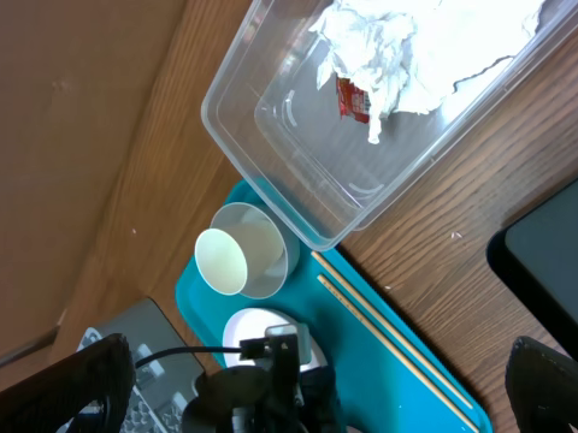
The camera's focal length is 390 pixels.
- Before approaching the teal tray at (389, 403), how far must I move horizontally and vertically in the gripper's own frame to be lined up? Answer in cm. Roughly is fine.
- Right: 8cm, then down: 33cm.
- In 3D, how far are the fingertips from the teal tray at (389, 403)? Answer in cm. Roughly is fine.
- Around 43cm.
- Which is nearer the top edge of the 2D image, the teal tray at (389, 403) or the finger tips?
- The finger tips.
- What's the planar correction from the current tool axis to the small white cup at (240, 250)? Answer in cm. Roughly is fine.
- Left: 8cm, then down: 13cm.
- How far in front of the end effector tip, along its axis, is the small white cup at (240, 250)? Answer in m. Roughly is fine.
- Around 0.29m.
